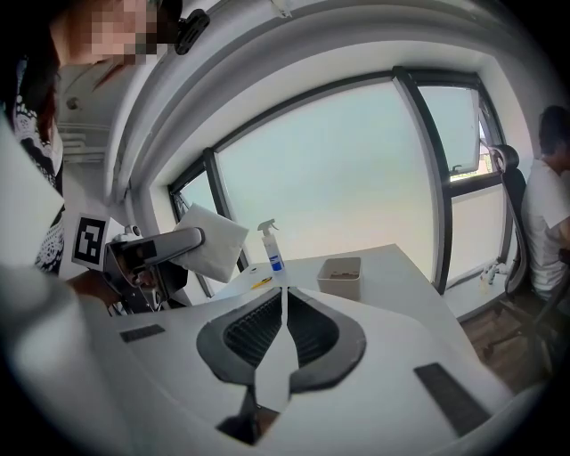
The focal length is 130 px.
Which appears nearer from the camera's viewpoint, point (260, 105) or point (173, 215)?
point (260, 105)

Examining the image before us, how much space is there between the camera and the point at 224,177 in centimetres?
115.7

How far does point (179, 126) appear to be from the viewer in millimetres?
799

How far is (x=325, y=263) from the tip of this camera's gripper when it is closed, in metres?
0.38

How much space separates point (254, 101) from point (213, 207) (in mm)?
1039

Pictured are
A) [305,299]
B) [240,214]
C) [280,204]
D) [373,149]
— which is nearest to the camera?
[305,299]

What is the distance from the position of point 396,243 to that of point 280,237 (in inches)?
34.83

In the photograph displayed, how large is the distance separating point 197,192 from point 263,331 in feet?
5.44

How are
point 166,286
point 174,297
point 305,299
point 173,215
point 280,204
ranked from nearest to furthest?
1. point 305,299
2. point 166,286
3. point 280,204
4. point 173,215
5. point 174,297

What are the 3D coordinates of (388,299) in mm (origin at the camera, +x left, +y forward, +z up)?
(-264, 269, -192)

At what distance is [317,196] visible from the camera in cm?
91.9

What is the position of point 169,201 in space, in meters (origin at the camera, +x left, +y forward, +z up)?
(1.518, 1.439, 0.302)

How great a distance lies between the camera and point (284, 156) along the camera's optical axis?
3.049ft

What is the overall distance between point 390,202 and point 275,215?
836mm

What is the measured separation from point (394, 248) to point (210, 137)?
1425mm

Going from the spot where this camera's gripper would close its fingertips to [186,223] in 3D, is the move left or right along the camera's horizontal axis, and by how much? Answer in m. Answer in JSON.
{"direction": "left", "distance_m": 0.128}

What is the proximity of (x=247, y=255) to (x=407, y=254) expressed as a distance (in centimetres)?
134.9

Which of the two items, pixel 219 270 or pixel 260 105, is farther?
pixel 260 105

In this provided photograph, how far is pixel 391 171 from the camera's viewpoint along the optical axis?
708 mm

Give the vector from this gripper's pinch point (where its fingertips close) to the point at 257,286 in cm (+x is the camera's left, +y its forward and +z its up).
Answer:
(11.0, 43.2, -21.0)

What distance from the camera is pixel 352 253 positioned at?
58.0 centimetres

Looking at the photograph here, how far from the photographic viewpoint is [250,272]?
0.70 m

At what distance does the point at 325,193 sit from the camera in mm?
895

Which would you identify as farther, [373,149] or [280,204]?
[280,204]

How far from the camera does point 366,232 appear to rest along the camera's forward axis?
85.2cm

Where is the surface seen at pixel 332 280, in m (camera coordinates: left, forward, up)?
(-0.128, 0.340, -0.151)

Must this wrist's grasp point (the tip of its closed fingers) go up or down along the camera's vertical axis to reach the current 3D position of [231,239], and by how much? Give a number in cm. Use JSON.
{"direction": "up", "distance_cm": 3.3}
